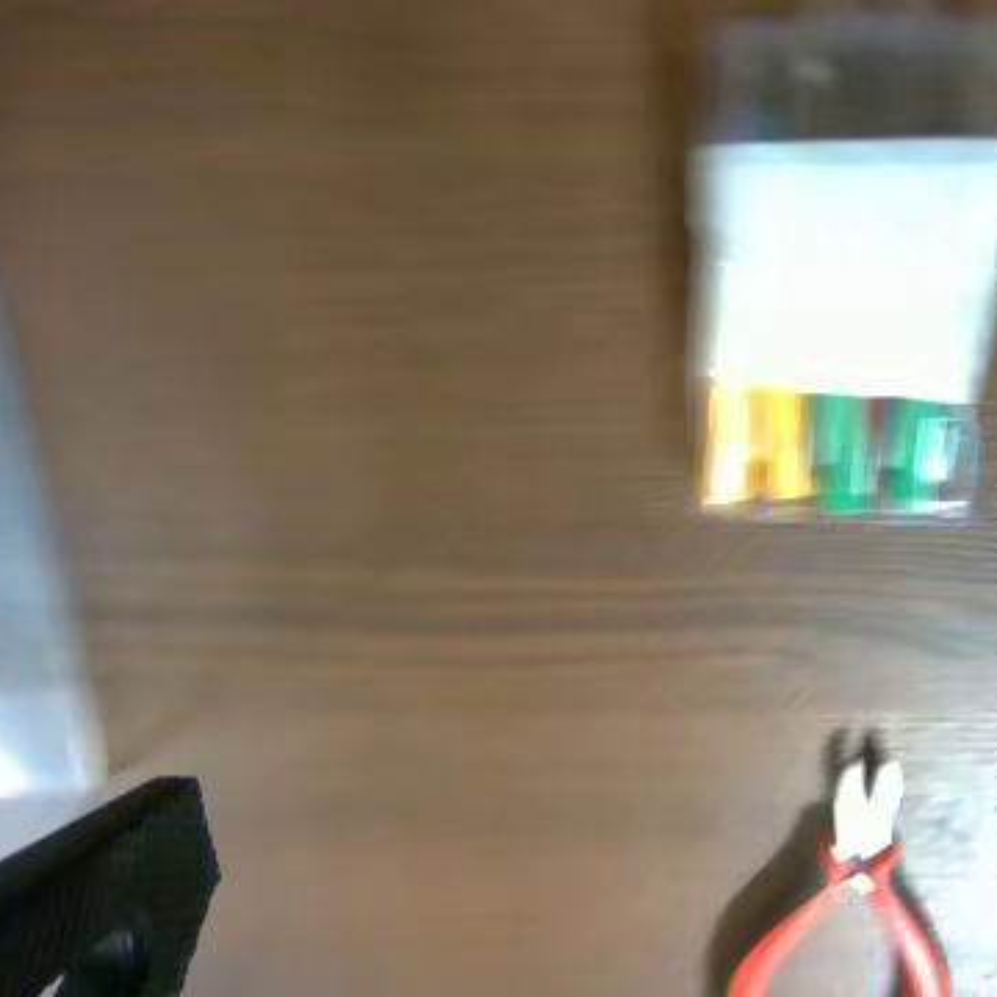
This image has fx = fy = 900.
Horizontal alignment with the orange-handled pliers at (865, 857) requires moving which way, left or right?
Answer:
right
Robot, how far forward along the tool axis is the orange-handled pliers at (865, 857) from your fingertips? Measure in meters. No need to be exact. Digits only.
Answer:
0.12
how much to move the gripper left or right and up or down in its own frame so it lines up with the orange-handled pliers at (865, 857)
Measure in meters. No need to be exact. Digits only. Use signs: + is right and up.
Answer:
(0.07, -0.13)
